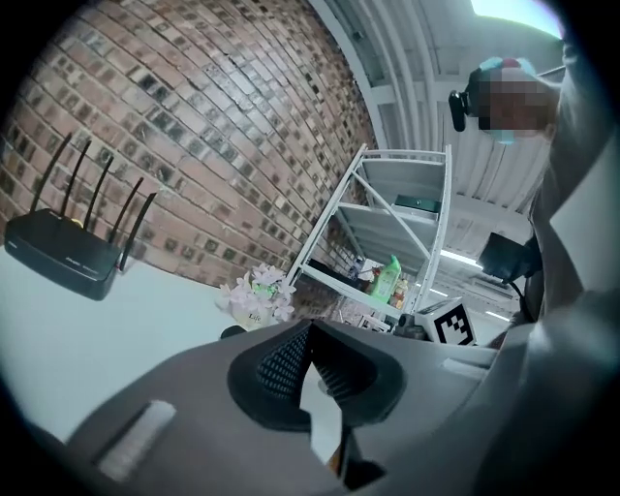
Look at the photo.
Could you tell me how far apart point 445,225 and point 443,294 really are? Tell me briefly.
Best guess: 557.3 centimeters.

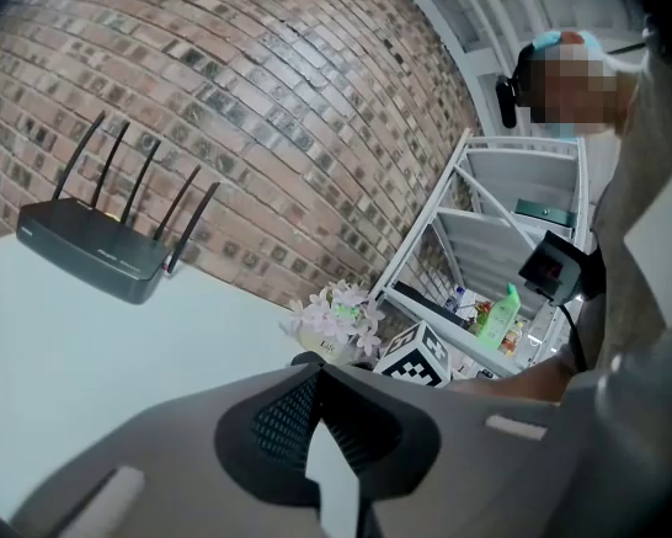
Could you tell me how far apart point 206,174 and point 389,363 really are? Tell me briefly.
Best guess: 52.5 centimeters.

